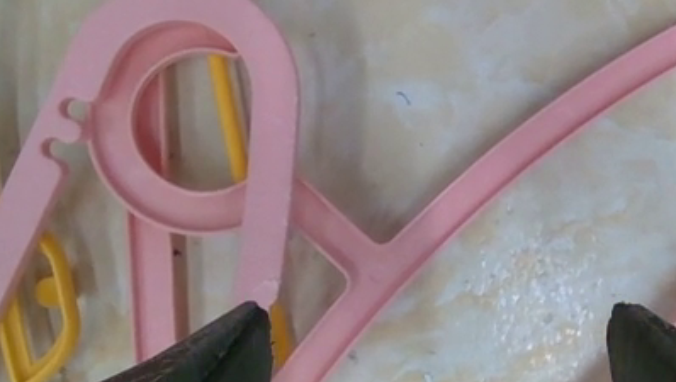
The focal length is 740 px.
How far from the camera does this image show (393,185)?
28.3 cm

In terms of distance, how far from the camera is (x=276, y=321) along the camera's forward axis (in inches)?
11.03

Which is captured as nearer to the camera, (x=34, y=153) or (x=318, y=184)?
(x=34, y=153)

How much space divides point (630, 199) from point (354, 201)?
10.9 centimetres

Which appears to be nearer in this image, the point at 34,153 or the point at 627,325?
the point at 627,325

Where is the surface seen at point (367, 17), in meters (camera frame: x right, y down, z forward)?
(0.012, -0.067, 0.287)

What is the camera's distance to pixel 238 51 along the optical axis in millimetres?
259

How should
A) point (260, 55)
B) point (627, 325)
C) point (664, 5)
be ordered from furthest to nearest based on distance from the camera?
point (664, 5)
point (260, 55)
point (627, 325)

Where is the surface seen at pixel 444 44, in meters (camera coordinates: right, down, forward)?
(0.042, -0.057, 0.285)

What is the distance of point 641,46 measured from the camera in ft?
0.90

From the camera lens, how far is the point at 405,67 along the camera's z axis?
0.936 feet

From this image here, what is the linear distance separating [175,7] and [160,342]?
118 millimetres

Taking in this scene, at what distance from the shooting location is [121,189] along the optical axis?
273mm

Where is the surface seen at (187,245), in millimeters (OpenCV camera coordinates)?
(-54, 20, 285)

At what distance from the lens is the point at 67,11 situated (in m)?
0.29

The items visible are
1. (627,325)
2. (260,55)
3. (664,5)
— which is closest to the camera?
(627,325)

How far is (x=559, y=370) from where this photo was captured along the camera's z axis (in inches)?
10.87

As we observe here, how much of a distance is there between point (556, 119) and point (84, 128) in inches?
6.63

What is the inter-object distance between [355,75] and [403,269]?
0.08 meters

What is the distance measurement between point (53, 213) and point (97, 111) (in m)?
0.05

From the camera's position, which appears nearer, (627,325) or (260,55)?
(627,325)

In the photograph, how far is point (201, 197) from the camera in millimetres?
274

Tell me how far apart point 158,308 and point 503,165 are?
138 mm
